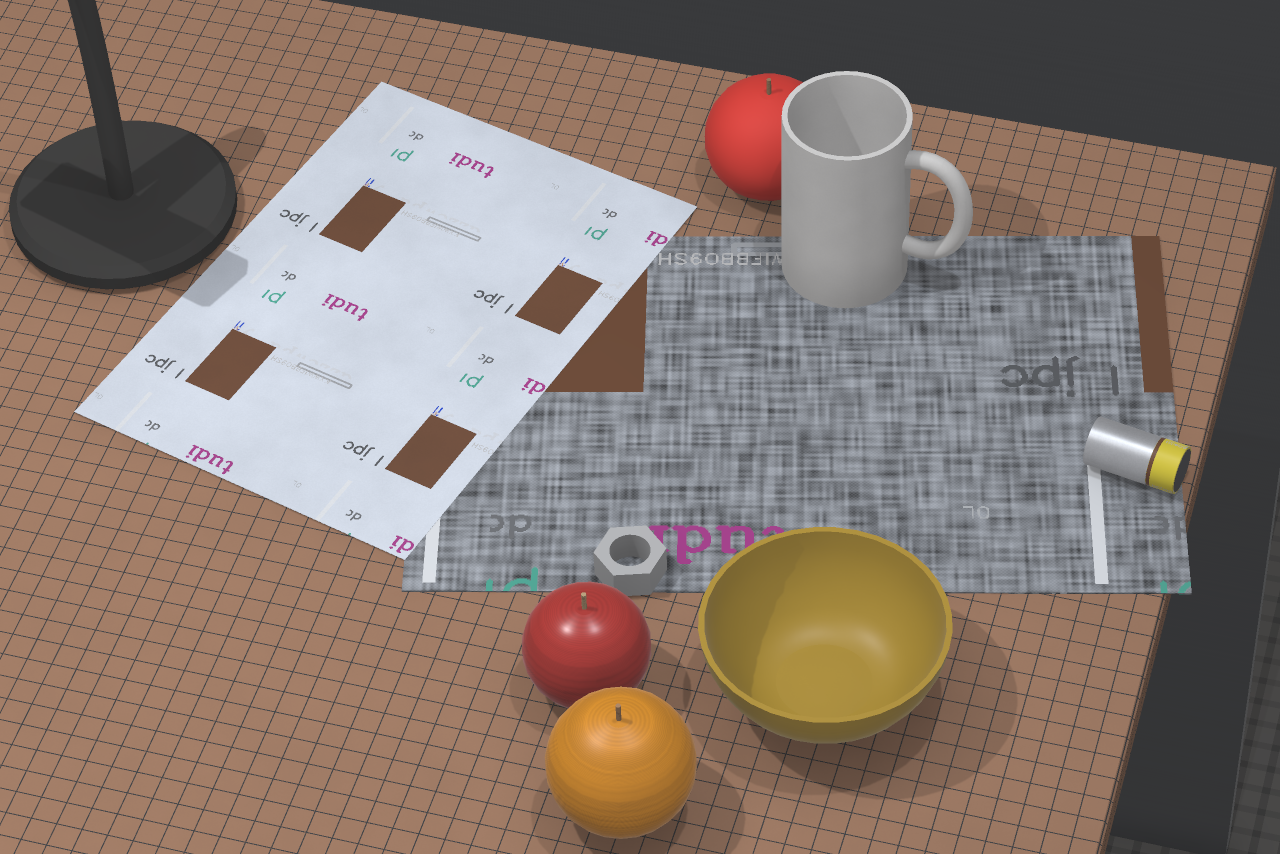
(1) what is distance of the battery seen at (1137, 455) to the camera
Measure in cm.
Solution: approx. 203 cm
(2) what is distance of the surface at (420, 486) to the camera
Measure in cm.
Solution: approx. 205 cm
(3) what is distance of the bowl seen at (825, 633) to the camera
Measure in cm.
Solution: approx. 198 cm
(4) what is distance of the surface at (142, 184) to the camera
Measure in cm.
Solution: approx. 219 cm
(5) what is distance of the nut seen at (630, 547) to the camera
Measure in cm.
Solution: approx. 201 cm
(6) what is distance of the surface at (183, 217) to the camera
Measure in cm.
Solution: approx. 217 cm
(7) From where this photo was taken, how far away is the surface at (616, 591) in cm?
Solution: approx. 194 cm
